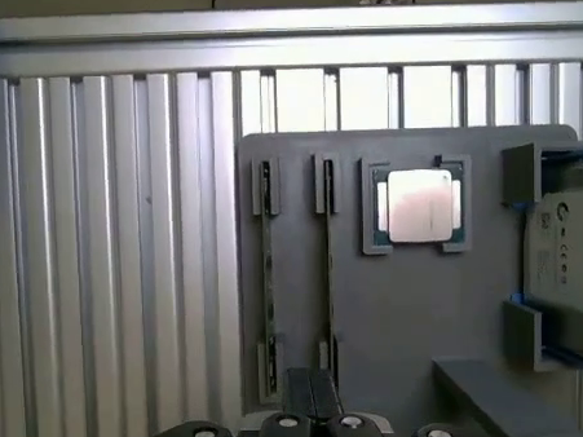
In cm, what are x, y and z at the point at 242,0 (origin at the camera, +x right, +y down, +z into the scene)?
(-11.2, -49.1, 115.7)

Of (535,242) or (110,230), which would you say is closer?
(535,242)

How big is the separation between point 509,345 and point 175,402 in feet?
0.697

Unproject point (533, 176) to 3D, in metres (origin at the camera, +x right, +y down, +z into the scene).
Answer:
(0.131, -0.023, 0.283)

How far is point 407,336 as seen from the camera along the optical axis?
318 millimetres

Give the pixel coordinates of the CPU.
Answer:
(416, 203)

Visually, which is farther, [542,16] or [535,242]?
[542,16]

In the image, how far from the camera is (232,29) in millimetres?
321

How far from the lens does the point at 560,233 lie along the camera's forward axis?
27.7cm

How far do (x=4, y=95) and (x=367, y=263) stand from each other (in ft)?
0.829

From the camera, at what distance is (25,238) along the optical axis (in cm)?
31.9

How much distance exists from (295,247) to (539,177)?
0.466 feet

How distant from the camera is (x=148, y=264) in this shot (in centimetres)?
32.2

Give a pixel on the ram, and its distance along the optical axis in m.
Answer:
(327,265), 0.316 m

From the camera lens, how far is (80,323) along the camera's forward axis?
31.9 centimetres

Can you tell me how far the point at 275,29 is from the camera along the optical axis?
32.1cm

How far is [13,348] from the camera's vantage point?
1.040 feet

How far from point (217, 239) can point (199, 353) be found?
7.4 centimetres
